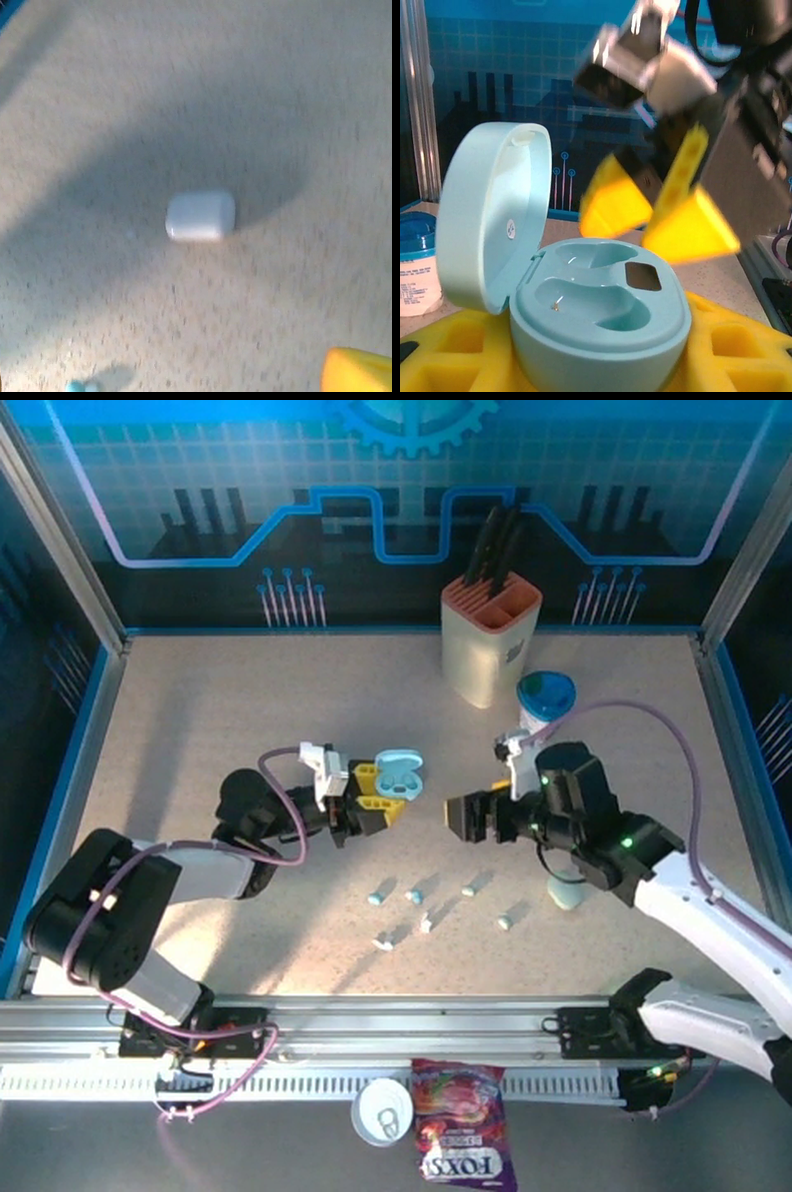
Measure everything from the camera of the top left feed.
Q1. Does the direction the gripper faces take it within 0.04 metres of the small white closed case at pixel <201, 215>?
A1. nope

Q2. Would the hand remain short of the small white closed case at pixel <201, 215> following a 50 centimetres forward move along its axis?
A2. nope

